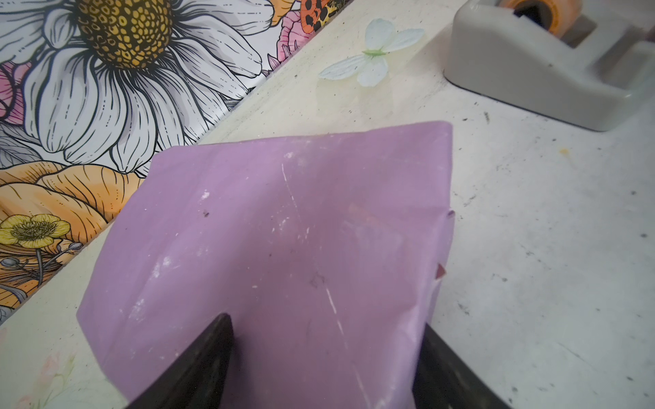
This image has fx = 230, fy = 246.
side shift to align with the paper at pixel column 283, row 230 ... 0.016 m to the left.
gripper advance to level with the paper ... 0.029 m.
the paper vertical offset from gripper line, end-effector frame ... 0.026 m up.
